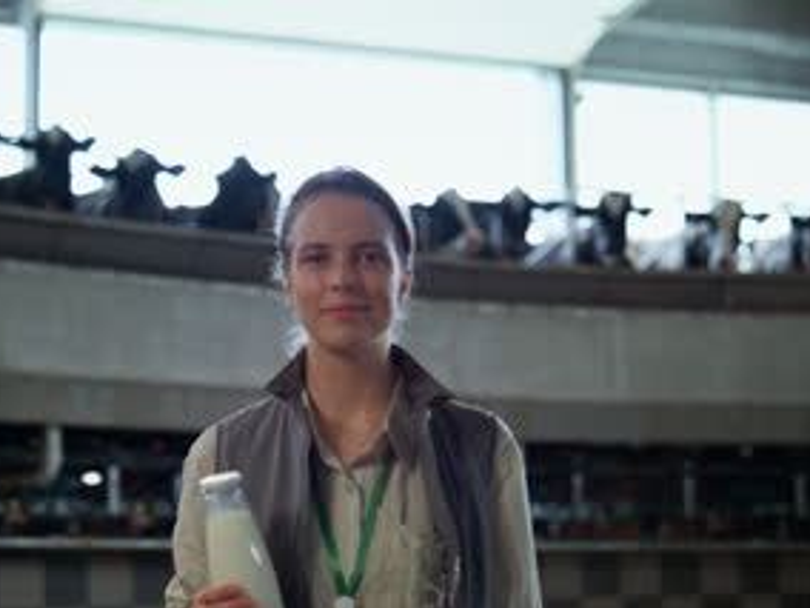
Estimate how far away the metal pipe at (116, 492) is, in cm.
640.2
